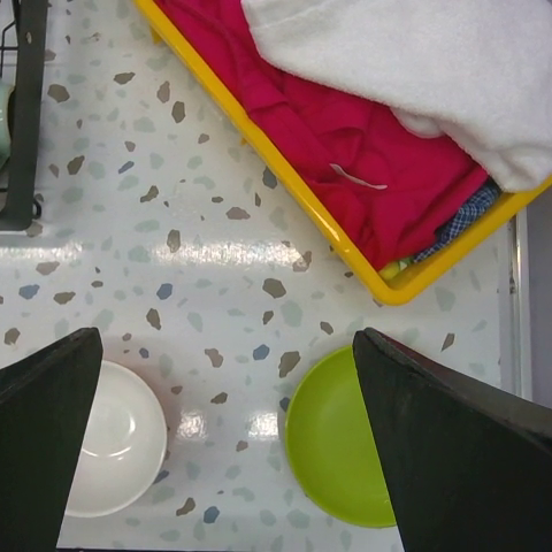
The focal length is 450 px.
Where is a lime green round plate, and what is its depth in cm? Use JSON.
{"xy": [329, 439], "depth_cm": 38.0}
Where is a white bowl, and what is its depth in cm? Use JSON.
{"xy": [124, 442], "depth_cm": 39.1}
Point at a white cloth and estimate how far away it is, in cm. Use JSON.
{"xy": [490, 74], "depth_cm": 30.9}
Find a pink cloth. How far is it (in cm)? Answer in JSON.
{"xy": [321, 127], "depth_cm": 34.7}
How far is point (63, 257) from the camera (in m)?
0.404
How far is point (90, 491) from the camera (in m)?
0.364
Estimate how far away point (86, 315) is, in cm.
40.0
